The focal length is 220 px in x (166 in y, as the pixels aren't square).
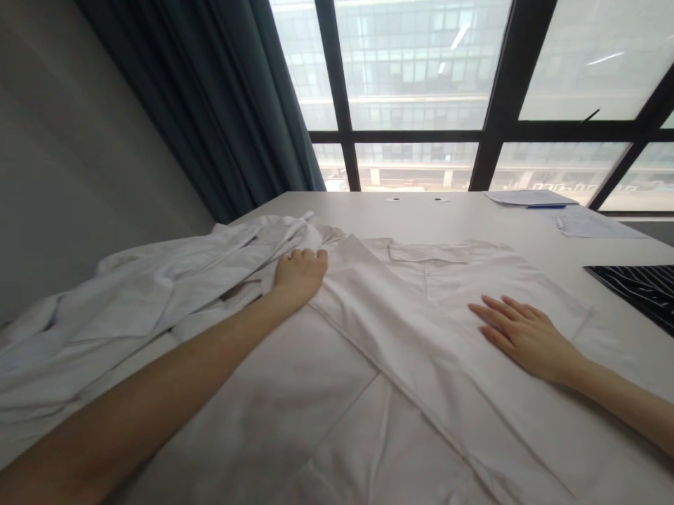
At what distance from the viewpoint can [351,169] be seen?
1370 mm

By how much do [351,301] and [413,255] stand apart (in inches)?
8.11

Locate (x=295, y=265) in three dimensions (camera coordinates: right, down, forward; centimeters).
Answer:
(-6.2, 2.8, 38.6)

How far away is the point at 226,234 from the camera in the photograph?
22.98 inches

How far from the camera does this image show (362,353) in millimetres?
287

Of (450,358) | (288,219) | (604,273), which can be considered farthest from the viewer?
(288,219)

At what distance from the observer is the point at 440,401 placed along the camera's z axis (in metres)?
0.207

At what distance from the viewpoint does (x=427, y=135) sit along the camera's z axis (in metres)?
1.157

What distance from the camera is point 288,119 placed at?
43.24 inches

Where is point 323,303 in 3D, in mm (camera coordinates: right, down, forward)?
(-17, 108, 370)

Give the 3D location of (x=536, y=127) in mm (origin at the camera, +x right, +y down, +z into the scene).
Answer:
(1034, -891, 921)

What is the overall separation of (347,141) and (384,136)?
0.211 metres

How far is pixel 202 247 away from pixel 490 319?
1.816ft

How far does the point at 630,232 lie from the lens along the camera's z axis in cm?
40.8

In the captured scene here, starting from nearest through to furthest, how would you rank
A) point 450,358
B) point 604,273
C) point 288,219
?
point 450,358 → point 604,273 → point 288,219

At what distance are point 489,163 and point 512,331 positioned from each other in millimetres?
1317

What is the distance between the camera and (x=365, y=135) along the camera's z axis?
3.997 feet

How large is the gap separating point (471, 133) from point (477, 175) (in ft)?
0.945

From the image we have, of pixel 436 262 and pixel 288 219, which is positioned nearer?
pixel 436 262

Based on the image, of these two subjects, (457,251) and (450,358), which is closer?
(450,358)

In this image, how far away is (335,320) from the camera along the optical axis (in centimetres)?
34.0

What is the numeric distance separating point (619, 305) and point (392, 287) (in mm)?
382
